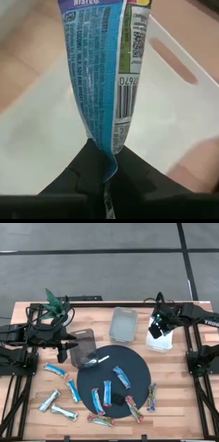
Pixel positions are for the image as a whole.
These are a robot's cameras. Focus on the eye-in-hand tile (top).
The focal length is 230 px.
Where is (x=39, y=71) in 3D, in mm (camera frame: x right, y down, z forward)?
(-79, -43, 247)

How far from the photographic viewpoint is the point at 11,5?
234 mm

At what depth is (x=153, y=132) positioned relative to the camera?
0.250 metres

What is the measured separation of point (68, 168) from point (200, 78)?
0.555 feet

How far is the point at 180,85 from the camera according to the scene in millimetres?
229

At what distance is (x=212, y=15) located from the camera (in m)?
0.290

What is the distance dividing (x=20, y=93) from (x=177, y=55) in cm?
16.4

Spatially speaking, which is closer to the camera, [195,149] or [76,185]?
[76,185]

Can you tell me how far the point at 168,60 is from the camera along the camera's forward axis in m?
0.221

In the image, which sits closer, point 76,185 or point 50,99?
point 76,185

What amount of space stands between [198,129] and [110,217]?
15.9 centimetres

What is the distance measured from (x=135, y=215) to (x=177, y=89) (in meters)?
0.187

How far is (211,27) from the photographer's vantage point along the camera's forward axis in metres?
0.290

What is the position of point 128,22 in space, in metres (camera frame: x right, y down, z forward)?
(0.006, -0.029, 0.076)

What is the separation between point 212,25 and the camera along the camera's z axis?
0.951 ft

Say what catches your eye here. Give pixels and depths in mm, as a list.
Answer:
- blue granola bar (98, 65): 78 mm

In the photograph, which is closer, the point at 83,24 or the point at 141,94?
the point at 83,24

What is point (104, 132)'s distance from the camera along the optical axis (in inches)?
3.23
